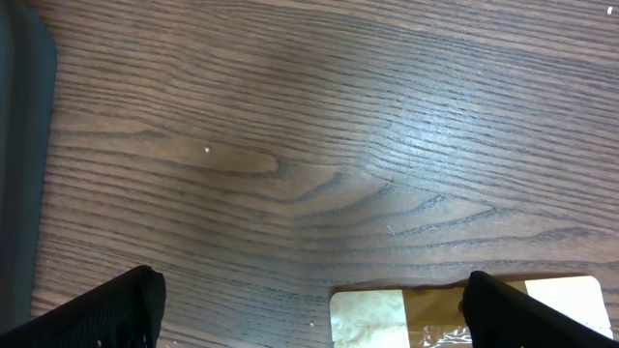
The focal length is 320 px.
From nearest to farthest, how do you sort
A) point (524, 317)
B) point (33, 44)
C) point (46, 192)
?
point (524, 317) < point (33, 44) < point (46, 192)

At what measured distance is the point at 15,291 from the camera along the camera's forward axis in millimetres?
194

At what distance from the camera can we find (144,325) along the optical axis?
0.09 meters

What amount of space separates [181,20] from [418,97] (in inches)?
5.87

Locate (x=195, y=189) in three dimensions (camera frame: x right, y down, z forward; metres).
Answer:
(-0.072, 0.010, 0.197)

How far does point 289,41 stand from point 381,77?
58 millimetres

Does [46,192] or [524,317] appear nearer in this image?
[524,317]

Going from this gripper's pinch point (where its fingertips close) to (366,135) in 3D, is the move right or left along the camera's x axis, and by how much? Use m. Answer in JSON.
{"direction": "right", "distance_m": 0.034}

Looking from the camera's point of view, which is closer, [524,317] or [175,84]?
[524,317]

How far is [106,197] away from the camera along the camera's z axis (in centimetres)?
20.2

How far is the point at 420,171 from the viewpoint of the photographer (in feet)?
0.61

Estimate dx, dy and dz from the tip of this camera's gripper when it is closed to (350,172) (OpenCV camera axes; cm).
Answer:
(2.5, -3.5, 9.4)

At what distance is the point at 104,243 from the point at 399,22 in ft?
0.76

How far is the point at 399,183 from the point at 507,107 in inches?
2.93

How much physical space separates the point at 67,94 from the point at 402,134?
21.2 centimetres

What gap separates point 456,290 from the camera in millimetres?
190

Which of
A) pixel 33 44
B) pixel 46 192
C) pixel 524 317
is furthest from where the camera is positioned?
pixel 46 192

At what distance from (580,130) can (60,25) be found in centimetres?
31.9

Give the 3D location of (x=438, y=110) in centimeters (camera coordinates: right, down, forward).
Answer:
(7.5, -3.7, 18.2)

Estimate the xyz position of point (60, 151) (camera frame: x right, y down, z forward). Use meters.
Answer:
(-0.162, -0.015, 0.202)

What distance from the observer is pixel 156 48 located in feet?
0.63

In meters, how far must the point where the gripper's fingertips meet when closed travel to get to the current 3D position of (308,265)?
0.10

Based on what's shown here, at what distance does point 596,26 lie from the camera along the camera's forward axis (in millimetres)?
172

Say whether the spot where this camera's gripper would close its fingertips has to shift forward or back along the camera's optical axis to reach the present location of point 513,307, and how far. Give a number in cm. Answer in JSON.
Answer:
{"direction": "back", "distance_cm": 2.2}

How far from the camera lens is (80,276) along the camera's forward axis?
20.8 centimetres

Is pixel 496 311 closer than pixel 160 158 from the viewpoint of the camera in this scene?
Yes

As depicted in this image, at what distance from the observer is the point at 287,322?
0.656 feet
